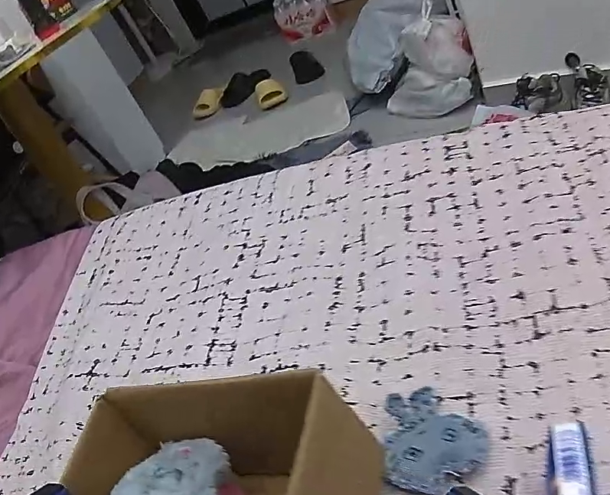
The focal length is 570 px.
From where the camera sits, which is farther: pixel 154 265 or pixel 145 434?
pixel 154 265

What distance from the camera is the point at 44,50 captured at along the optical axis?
2.507 feet

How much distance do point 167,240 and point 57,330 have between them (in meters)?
0.16

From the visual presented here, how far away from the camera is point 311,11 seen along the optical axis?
2.40 meters

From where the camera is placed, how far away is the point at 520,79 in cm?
129.9

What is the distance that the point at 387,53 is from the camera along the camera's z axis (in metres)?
1.59

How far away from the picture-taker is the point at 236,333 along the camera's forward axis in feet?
1.55

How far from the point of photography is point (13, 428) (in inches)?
20.06

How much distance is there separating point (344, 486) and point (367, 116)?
60.08 inches

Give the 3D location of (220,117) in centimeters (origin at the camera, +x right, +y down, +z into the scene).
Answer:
(-30.8, -49.8, 211.3)

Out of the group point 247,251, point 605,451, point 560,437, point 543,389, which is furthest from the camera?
point 247,251

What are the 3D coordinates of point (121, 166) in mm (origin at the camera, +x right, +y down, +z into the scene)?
(-599, -283, 1821)

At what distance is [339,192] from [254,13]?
2.89 m

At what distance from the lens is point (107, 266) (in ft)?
2.11

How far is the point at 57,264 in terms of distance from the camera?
28.18 inches

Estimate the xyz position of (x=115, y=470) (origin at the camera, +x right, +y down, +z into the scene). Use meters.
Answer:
(-0.114, 0.132, 0.311)

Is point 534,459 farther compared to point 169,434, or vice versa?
point 169,434

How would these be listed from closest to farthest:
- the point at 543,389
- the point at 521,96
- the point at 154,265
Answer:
the point at 543,389, the point at 154,265, the point at 521,96

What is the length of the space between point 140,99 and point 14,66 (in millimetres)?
2084

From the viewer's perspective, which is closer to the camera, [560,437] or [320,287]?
[560,437]

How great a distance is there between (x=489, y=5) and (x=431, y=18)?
0.577ft

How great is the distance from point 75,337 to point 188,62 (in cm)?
264.8

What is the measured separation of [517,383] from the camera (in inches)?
13.17
